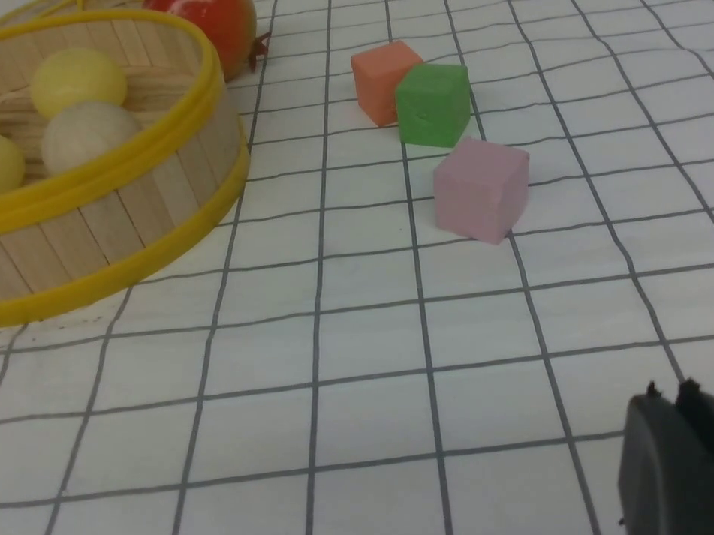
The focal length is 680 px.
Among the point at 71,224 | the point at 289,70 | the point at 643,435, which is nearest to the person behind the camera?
the point at 643,435

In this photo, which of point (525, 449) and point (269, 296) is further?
point (269, 296)

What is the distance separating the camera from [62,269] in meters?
0.345

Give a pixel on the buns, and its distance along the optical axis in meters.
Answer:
(79, 76), 0.413 meters

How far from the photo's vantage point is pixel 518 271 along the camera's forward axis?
335 mm

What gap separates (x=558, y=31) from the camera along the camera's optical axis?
515mm

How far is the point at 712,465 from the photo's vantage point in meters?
0.085

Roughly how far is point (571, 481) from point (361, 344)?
0.113 meters

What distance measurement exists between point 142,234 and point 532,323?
0.667 ft

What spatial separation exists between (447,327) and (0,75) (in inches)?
13.59

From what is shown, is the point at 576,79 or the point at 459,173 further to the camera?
the point at 576,79

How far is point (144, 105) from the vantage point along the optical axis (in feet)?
1.455

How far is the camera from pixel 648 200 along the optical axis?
14.14 inches

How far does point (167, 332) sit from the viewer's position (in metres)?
0.342

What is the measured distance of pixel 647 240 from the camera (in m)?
0.336

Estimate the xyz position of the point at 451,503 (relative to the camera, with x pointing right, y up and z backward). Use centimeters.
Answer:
(3.6, -8.9, -25.3)

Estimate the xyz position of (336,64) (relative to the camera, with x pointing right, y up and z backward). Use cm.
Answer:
(-1.5, 15.9, -53.8)

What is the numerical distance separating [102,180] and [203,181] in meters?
0.063
